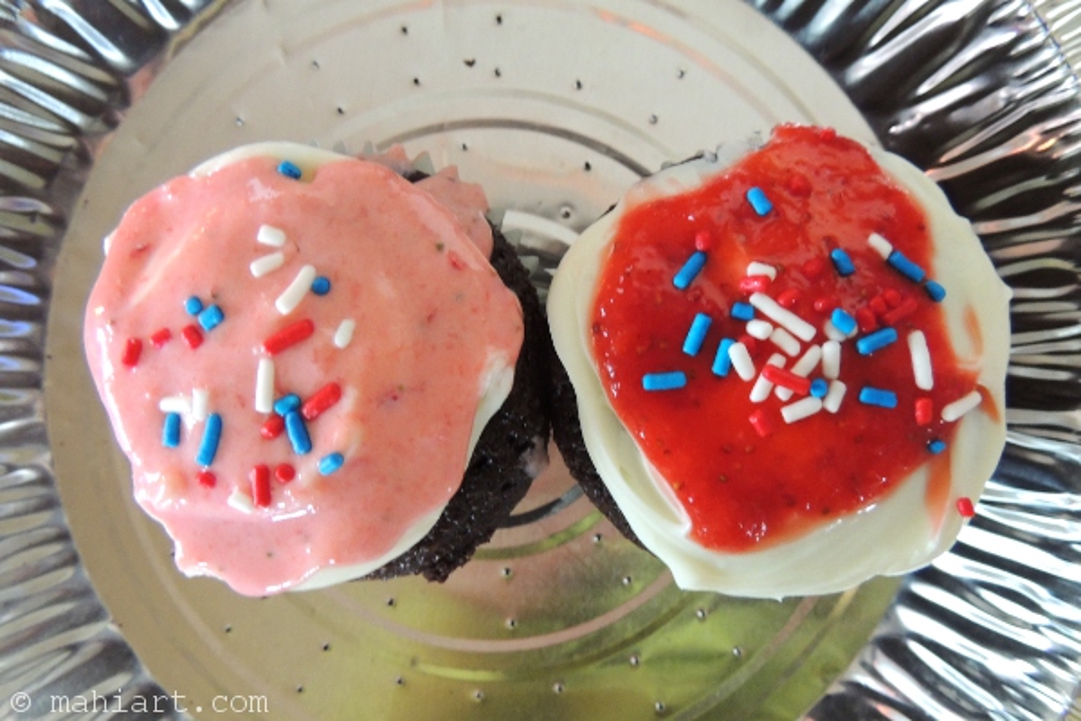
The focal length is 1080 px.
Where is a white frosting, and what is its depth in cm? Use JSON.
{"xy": [840, 538], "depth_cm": 14.6}
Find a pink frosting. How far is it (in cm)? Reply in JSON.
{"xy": [377, 370], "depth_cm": 13.6}
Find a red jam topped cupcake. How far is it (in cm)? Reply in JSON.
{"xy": [791, 361], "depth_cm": 14.2}
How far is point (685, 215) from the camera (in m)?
0.149
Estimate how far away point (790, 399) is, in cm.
14.1
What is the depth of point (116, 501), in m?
0.185
